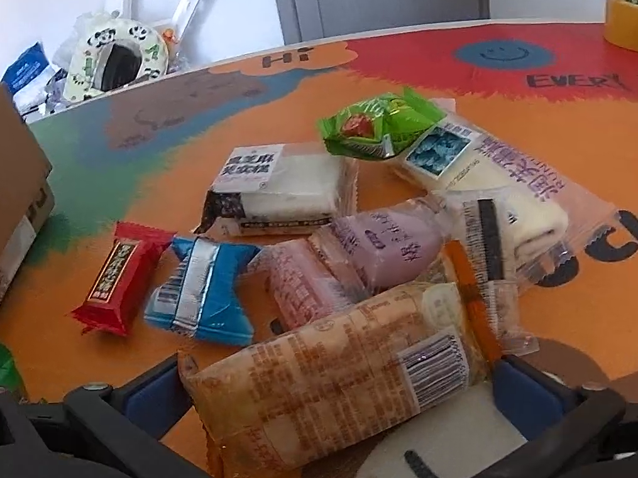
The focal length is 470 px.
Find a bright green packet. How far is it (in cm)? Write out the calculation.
Location: (374, 126)
Edges: (326, 148), (438, 106)
Size in the image = sqrt((438 - 326)**2 + (148 - 106)**2) = 120 px
Actual size ~ 6.1 cm
Distance from the camera = focal length * actual size / size in the image = 470 * 6.1 / 120 = 23.9 cm
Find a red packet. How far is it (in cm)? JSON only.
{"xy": [117, 281], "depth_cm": 19.4}
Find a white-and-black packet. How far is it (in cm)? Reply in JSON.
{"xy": [280, 186], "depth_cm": 21.9}
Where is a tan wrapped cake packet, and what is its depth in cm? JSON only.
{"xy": [330, 378], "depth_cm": 12.9}
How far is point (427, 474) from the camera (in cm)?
13.1
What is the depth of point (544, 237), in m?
0.168
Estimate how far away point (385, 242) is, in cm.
17.5
